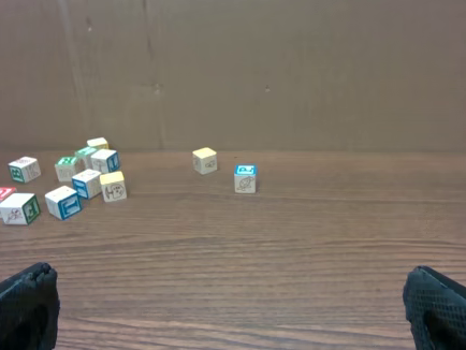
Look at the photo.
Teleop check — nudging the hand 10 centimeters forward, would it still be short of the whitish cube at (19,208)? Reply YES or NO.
YES.

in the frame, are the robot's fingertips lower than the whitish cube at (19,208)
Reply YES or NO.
YES.

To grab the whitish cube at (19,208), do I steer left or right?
left

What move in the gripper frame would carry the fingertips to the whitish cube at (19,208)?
Left: 27.7 centimeters; down: 16.9 centimeters; forward: 29.2 centimeters.

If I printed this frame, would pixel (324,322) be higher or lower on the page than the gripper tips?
Lower.

